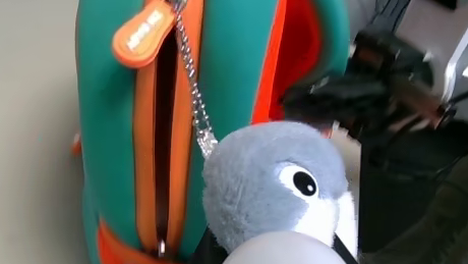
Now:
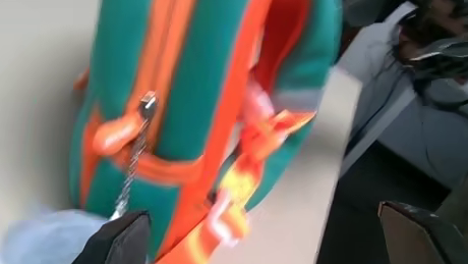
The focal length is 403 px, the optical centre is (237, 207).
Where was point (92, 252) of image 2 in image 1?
on the gripper
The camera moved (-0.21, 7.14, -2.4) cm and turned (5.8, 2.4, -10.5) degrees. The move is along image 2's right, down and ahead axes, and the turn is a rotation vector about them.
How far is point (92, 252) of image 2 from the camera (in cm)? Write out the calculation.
In image 1: it moves with the camera, so can't triangulate
Depth ≈ 9.5 cm
